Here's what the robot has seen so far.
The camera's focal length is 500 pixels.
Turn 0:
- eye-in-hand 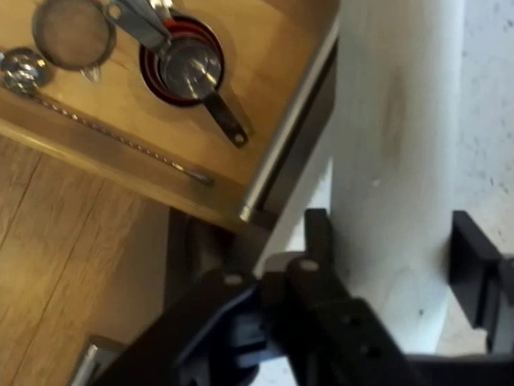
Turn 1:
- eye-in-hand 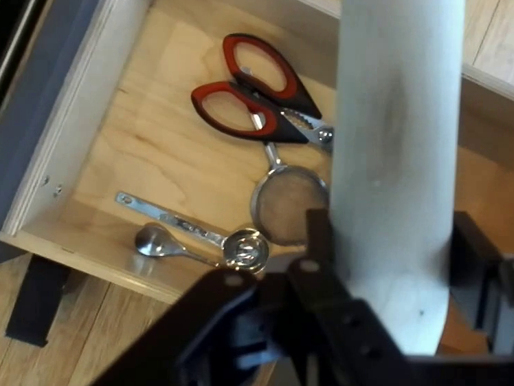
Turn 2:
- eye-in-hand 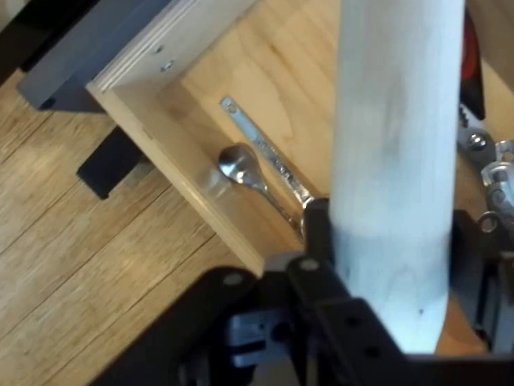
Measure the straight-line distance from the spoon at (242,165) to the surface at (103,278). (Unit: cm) 86
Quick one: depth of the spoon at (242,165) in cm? 41
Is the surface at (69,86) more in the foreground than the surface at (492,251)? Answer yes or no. no
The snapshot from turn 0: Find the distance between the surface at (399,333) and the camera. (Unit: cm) 15
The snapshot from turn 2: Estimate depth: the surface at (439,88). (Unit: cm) 14
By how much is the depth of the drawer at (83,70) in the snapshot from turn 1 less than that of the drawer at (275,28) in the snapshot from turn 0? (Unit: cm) 14
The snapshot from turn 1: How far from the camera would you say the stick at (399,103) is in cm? 14
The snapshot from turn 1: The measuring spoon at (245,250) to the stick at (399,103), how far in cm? 34
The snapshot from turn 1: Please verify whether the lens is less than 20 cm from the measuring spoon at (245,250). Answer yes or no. no
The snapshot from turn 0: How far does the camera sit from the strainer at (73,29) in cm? 51
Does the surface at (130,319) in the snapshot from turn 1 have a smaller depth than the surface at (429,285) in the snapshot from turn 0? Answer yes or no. no
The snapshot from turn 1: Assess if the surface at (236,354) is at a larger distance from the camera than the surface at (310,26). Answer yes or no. no
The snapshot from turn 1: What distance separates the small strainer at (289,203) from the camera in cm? 48
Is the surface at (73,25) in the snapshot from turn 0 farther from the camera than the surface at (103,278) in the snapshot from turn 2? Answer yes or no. no
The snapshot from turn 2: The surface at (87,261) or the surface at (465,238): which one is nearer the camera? surface at (465,238)
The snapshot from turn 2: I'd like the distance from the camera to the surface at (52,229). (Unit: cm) 117
